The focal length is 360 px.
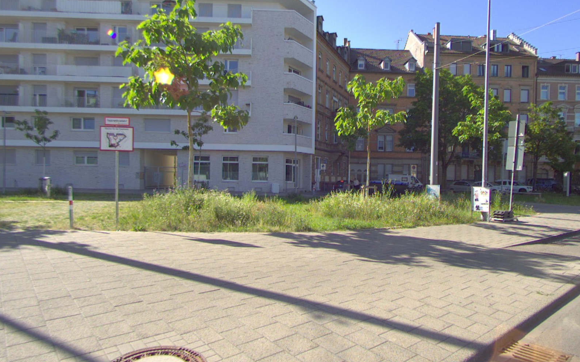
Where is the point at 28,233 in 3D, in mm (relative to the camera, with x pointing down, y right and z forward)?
(1051, -5406, 7657)

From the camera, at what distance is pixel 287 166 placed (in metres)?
39.5

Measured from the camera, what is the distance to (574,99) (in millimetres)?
50091

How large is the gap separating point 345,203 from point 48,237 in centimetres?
857

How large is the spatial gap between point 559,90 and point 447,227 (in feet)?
174

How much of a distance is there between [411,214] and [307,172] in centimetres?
2619

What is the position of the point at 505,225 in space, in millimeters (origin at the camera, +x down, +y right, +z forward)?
(1408, 7099, 11775)

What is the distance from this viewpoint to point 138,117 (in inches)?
1344

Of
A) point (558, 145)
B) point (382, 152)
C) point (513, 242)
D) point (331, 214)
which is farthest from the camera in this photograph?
point (382, 152)

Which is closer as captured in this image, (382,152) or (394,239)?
(394,239)

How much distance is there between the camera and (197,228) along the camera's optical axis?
8.85 m

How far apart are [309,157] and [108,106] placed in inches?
770

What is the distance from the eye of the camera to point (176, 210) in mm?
9702

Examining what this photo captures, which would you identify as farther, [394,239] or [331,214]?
[331,214]

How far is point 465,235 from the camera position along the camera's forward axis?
939cm

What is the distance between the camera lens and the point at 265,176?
35.0m

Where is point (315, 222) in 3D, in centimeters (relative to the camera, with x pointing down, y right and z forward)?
(121, 78, 1092)

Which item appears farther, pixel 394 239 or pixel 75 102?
pixel 75 102

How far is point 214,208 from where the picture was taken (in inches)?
394

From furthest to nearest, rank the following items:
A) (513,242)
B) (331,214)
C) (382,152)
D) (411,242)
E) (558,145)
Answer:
(382,152) > (558,145) > (331,214) > (513,242) > (411,242)

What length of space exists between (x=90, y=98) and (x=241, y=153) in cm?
1492

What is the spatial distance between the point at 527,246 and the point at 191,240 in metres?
7.49

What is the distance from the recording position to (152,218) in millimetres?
9051
